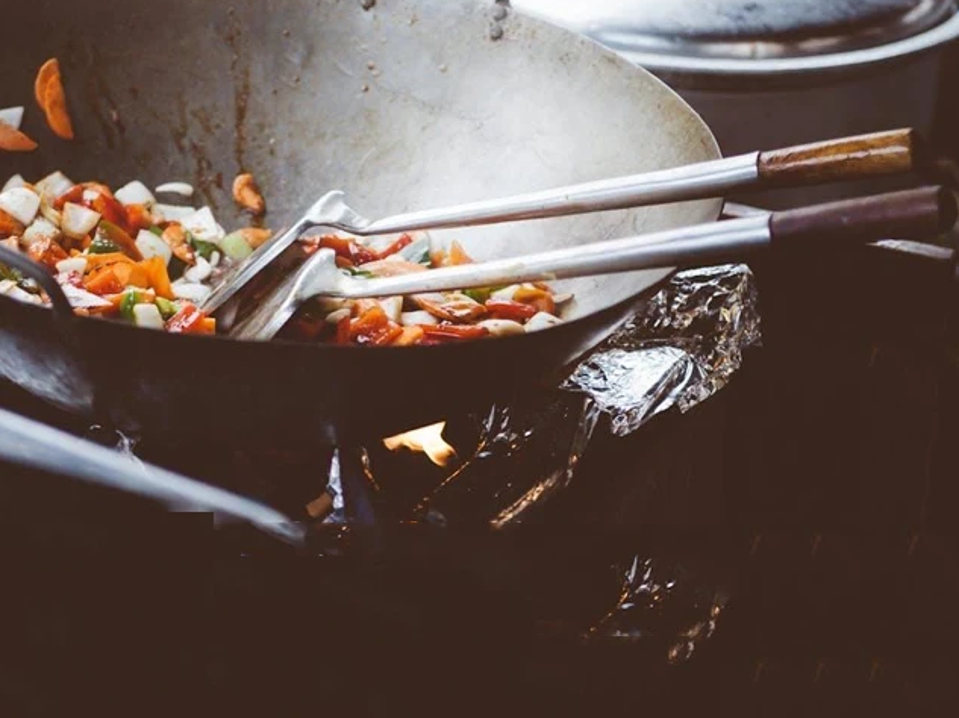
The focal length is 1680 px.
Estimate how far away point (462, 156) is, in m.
1.087
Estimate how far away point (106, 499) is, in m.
0.644
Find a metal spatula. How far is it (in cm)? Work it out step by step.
Pixel: (618, 253)
Endpoints: (243, 314), (952, 205)
Size in the image = sqrt((952 - 243)**2 + (314 - 205)**2) = 717 px
True size ~ 33.5 cm
Distance from the camera = focal length * true size / size in the image = 1680 * 33.5 / 717 = 78.5 cm
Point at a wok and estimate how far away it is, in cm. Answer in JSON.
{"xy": [218, 121], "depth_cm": 112.9}
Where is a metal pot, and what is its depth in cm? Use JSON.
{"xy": [735, 0], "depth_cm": 116.3}
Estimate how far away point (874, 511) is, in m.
1.190
